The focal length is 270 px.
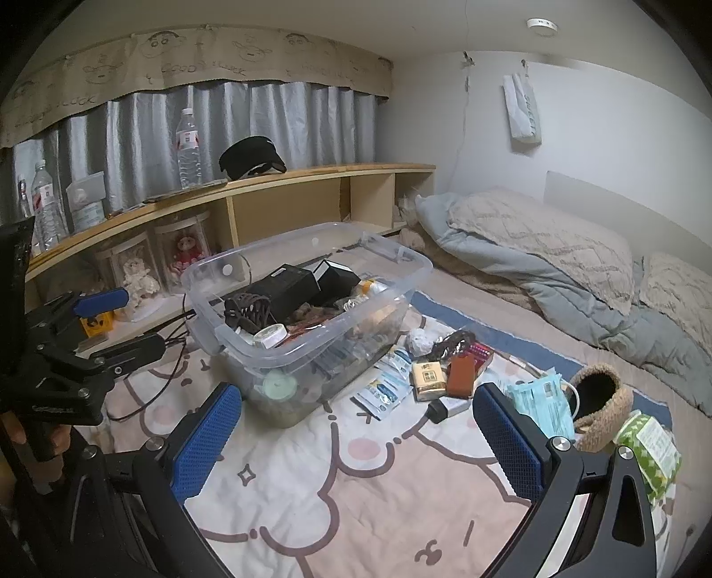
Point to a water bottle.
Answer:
(189, 149)

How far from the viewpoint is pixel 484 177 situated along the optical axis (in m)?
1.07

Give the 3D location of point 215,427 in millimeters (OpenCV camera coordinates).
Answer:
(-53, 45, 85)

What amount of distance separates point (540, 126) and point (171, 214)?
134.4cm

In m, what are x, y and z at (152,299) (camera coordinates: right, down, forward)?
(-0.580, -0.020, 0.613)

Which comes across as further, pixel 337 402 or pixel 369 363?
pixel 369 363

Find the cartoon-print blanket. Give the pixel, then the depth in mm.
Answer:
(334,480), 318 mm

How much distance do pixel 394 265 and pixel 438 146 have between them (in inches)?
38.18

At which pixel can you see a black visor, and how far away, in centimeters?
(252, 158), 61.8 centimeters

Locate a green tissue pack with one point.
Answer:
(652, 449)

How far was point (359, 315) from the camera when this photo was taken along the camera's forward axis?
343 millimetres

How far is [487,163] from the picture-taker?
1.03 meters

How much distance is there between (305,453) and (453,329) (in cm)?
41.9

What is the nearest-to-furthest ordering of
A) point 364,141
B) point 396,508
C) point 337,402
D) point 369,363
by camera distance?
point 396,508
point 337,402
point 369,363
point 364,141

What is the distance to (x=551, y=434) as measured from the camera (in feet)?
1.02

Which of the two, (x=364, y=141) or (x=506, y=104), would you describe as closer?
(x=506, y=104)

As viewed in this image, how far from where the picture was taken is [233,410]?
0.331 feet

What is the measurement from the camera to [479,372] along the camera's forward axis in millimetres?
466

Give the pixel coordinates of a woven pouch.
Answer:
(601, 400)

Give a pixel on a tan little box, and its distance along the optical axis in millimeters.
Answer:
[427, 378], 464 millimeters

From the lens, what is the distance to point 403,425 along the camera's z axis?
15.89 inches

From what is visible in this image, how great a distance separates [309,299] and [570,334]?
2.247ft

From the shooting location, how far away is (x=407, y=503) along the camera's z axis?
0.28 m
